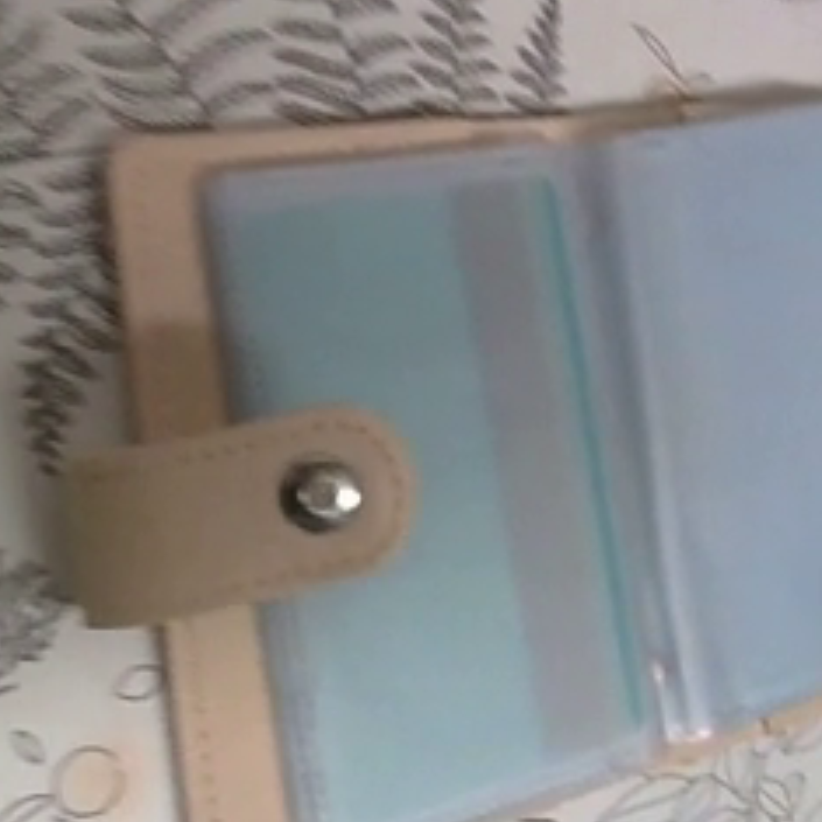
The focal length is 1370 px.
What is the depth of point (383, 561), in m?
0.167
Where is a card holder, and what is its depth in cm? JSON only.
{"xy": [627, 348], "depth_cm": 21.4}
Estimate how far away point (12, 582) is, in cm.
17.3
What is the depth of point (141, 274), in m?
0.182
